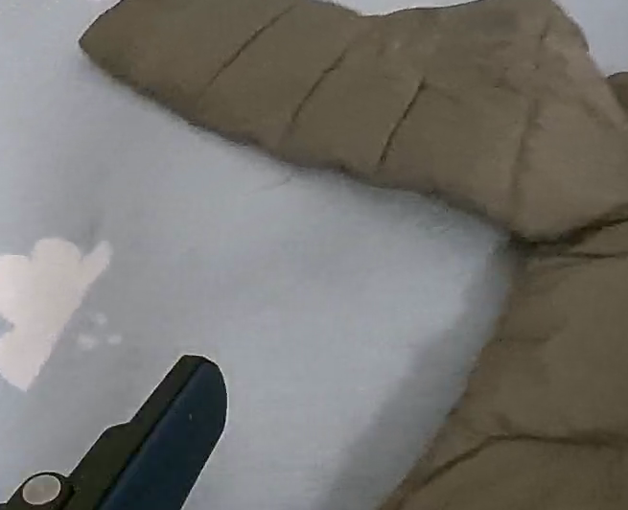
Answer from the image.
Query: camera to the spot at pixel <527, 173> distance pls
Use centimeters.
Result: about 26.9cm
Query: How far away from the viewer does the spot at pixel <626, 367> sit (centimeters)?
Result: about 21.5cm
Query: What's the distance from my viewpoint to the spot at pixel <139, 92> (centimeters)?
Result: about 43.0cm
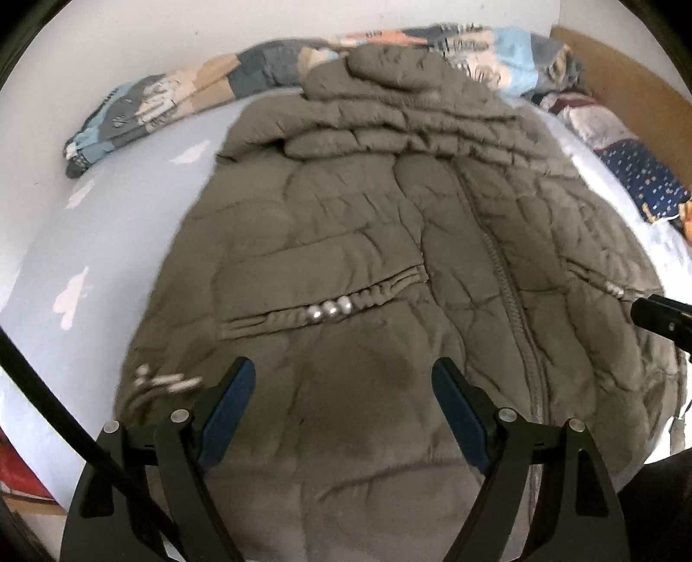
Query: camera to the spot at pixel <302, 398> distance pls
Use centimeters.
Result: about 13.4cm
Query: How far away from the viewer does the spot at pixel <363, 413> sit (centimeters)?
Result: about 12.4cm
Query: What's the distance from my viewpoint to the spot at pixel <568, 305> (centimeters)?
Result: about 14.1cm
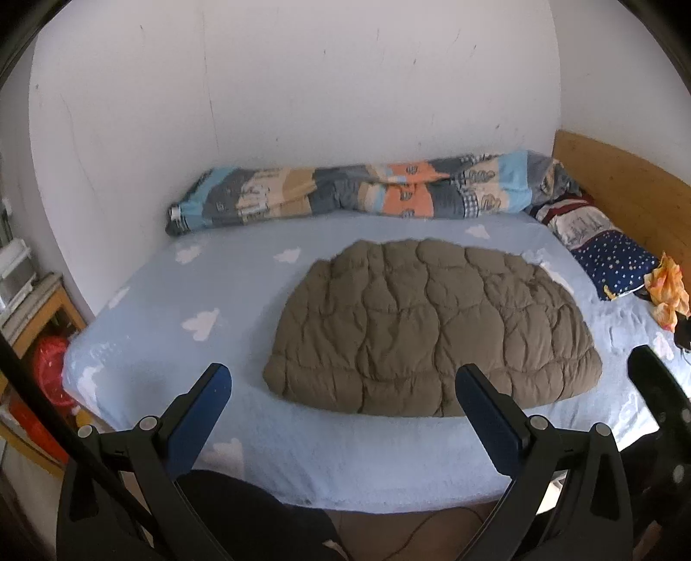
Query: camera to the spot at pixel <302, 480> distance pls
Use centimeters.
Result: about 29.4cm
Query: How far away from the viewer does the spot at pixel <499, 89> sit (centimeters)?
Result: about 93.0cm
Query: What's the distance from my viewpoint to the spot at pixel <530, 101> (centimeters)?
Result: about 91.5cm
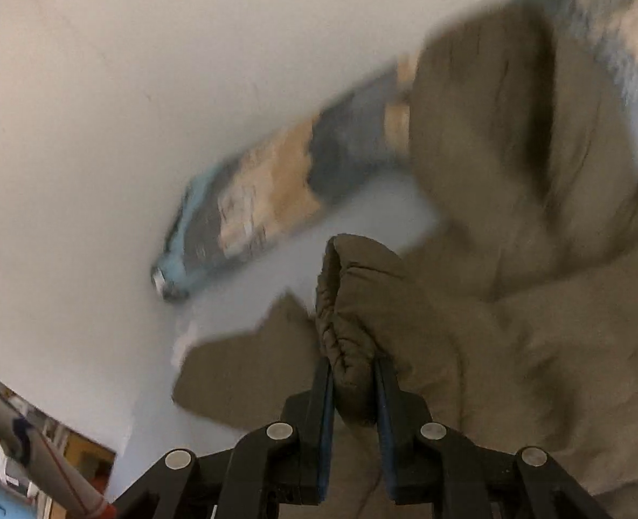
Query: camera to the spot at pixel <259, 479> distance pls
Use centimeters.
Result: about 5.6cm
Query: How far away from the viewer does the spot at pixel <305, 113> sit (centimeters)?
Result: about 104.0cm
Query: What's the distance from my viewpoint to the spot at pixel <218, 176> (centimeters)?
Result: about 95.0cm
